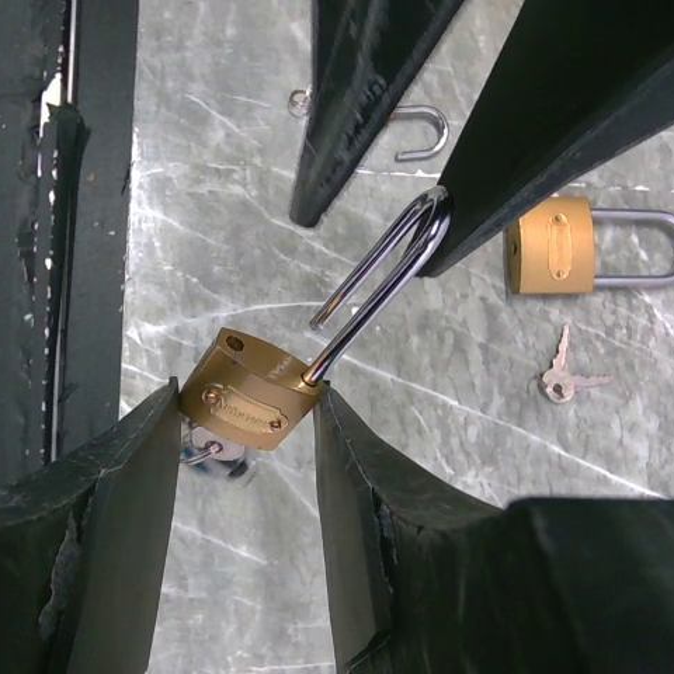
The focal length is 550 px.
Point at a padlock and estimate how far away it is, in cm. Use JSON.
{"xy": [551, 245], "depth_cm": 31.5}
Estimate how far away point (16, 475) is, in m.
0.30
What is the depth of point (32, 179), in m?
0.31
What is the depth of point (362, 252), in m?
0.32
